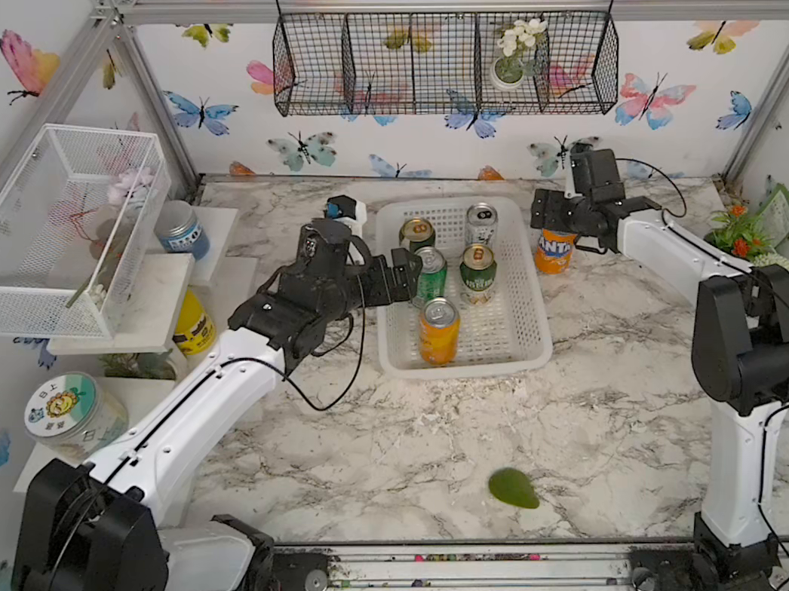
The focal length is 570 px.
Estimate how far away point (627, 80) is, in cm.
108.7
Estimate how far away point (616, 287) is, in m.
1.07
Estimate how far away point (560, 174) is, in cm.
123.5
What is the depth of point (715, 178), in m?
1.26
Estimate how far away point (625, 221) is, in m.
0.72
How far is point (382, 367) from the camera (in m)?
0.85
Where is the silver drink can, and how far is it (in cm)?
(481, 218), 97.5 cm
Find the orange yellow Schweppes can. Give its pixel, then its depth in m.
(440, 319), 0.886 m
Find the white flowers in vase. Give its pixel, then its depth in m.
(508, 71), 0.976 m
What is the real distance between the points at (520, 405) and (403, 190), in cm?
52.5
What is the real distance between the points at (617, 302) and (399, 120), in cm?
55.2
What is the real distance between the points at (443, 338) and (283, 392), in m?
0.28
